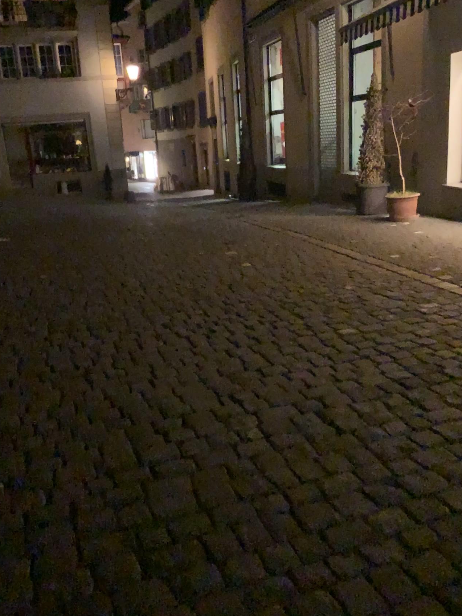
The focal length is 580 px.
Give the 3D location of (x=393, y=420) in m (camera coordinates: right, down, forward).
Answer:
(0.76, 0.52, 2.73)

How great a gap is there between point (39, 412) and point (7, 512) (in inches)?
34.1

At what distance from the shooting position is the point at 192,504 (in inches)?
85.5

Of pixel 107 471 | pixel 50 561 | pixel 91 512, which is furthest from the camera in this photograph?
pixel 107 471

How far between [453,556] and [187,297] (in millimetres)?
3396

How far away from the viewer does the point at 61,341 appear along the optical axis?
4.03m

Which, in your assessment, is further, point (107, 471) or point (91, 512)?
point (107, 471)

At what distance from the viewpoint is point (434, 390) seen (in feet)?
9.88

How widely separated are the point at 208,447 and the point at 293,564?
825 mm

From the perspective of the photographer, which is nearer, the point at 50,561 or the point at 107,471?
the point at 50,561

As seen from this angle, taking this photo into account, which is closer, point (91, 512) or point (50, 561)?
point (50, 561)

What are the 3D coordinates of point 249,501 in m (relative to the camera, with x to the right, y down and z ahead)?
(0.07, 0.72, 2.18)

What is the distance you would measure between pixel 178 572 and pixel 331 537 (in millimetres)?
512

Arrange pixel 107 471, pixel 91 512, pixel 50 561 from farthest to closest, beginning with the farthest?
pixel 107 471, pixel 91 512, pixel 50 561

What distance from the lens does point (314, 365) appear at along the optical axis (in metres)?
3.42

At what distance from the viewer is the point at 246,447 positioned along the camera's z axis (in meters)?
2.56

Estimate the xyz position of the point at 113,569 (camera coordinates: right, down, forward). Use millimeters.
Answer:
(-374, 832, 1860)

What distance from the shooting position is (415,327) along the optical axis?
401cm

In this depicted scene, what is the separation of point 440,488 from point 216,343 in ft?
6.30

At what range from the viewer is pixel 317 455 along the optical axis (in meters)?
2.47

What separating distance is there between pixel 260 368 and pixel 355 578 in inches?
67.9

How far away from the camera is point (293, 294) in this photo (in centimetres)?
491

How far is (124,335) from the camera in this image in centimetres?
409
